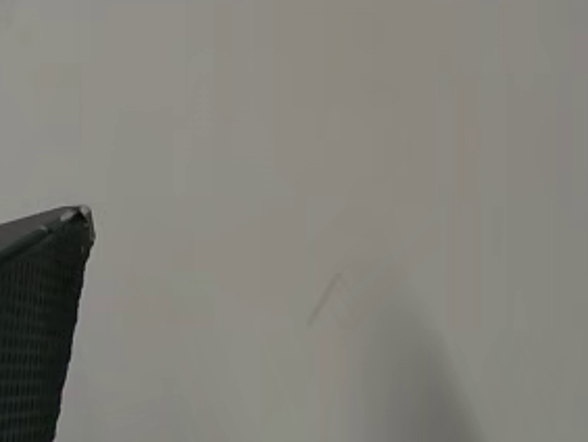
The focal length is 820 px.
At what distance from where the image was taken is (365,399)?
169mm

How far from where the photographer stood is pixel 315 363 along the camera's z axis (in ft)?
0.57

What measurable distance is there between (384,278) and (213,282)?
0.129 feet

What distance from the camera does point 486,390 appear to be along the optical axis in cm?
16.3

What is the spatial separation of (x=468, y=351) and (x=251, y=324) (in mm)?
47

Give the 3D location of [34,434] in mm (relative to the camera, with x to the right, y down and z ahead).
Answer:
(-26, 22, 85)

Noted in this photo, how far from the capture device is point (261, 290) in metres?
0.19

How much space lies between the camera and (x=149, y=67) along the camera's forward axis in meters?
0.24

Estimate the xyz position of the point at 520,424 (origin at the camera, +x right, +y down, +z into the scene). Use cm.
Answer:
(4.3, 3.9, 15.7)

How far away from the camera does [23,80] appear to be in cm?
25.2

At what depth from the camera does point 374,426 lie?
6.52 inches

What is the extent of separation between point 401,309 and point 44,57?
0.15 meters

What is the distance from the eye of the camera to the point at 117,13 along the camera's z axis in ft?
0.84

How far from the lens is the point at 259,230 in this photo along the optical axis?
7.70 inches

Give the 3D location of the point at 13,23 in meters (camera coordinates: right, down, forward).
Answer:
(-0.093, -0.066, 0.268)

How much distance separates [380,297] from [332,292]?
11 millimetres
